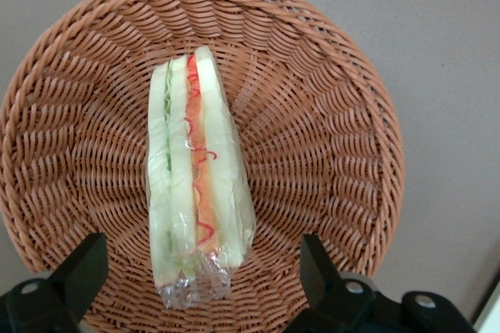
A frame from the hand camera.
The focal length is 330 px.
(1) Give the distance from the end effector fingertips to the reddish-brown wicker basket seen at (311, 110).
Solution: 146 mm in a straight line.
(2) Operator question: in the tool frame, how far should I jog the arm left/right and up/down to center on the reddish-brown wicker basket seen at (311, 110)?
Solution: Go 78 mm to the right and 54 mm up.
